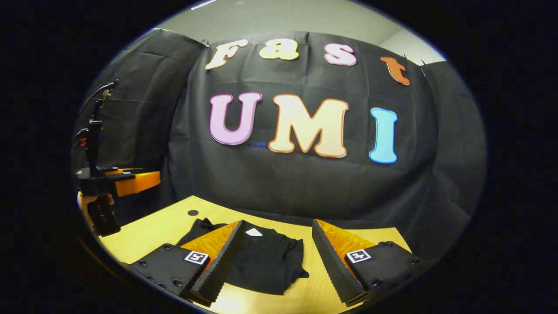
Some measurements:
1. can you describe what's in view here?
a gripper with two orange and black fingers is reaching over a light wooden table with some dark fabric on it. behind it hangs a black curtain with big colorful letters spelling "fast umi". another black and orange device is visible off to the left.
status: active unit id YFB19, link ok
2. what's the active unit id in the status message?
it's YFB19
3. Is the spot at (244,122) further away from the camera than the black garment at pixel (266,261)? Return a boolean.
True
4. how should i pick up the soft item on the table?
pinch a fold of the fabric gently and lift it slowly so it doesn't snag.
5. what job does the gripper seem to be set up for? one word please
folding
